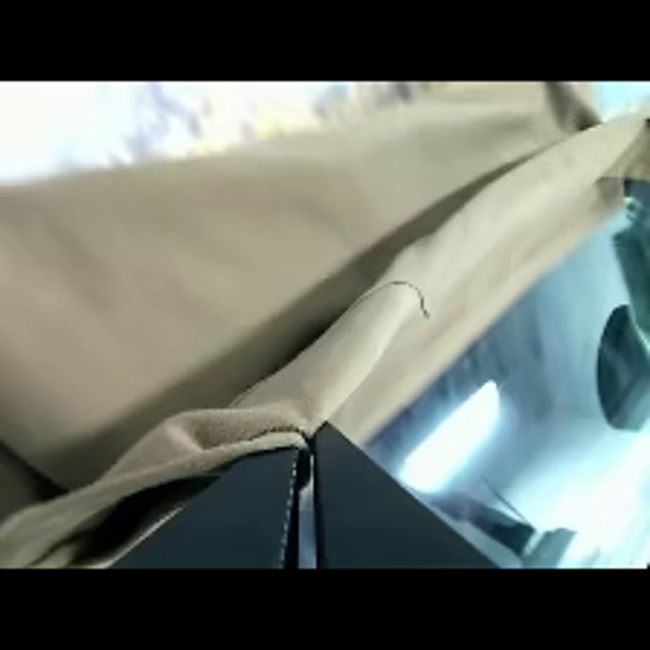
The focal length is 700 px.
**Question:** The point at (111, 111) is how far from the camera (millimeters)? Format: JSON
**Answer:** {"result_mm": 302}

**Question:** Can you tell how far the point at (187, 117) is from the camera (millimeters)? Format: JSON
**Answer:** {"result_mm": 332}

**Question:** The point at (175, 123) is how far from the camera (millimeters)? Format: JSON
**Answer:** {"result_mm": 327}

**Question:** What is the distance between the point at (111, 111) and the point at (187, 117), measured point to point (millimeters)? Format: JSON
**Answer:** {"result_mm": 41}

